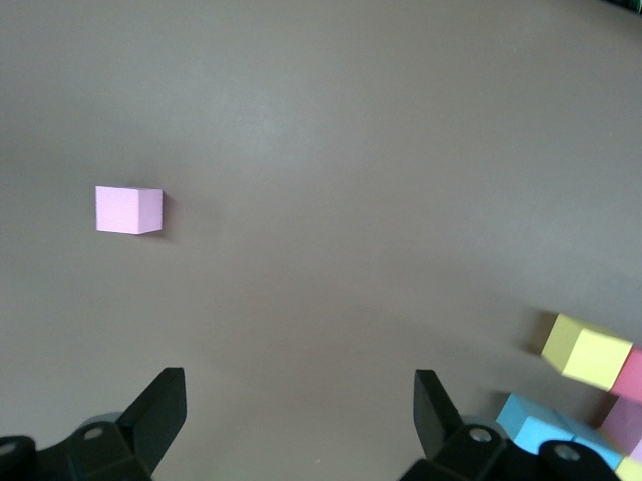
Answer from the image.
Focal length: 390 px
- When pixel columns are numbered from the left, which object has the smaller column index, the yellow block located at x=583, y=350 or the pink cube located at x=125, y=210?
= the pink cube
- Which side of the frame, left or right, would you cut away to lose the pink cube located at x=125, y=210 while keeping the yellow block located at x=583, y=350?
= left
